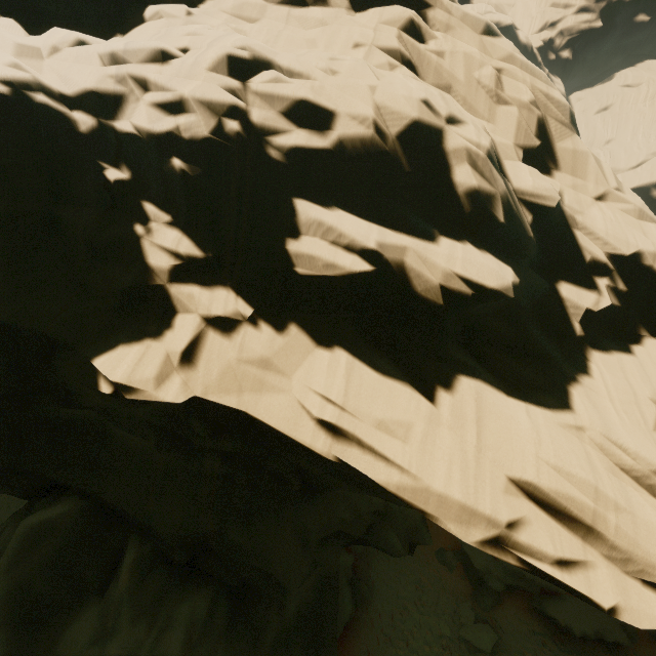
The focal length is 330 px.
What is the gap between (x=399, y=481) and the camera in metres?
7.00

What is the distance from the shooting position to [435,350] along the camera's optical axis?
822cm

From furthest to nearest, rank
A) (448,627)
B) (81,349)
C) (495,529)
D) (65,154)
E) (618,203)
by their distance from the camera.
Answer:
(448,627)
(618,203)
(65,154)
(81,349)
(495,529)

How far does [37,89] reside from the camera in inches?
296

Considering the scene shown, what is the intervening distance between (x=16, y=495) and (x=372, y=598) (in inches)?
674

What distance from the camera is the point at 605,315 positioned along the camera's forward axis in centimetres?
1041

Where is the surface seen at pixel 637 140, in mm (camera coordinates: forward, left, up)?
(43250, -40750, 24666)

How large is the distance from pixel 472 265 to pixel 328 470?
20.0ft

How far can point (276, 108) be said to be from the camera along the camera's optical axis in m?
7.70

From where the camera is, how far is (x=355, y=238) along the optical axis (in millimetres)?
7375

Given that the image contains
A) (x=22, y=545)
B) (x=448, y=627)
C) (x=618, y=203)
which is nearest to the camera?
(x=22, y=545)

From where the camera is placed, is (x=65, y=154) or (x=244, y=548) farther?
(x=244, y=548)

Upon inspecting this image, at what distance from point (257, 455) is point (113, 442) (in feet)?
16.0

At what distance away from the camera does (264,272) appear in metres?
8.27

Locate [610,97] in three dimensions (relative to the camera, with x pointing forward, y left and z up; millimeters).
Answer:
(45906, -39522, 32206)

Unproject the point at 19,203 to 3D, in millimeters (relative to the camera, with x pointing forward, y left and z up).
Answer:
(8008, 7520, 3040)

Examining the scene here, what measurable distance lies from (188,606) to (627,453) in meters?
12.5

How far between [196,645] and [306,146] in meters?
13.5

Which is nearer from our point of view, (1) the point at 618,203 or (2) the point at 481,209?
(2) the point at 481,209

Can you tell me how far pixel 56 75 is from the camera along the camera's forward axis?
27.2 feet

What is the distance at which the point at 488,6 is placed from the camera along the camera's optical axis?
1779 inches

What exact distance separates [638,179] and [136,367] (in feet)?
192

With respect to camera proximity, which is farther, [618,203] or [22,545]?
[618,203]
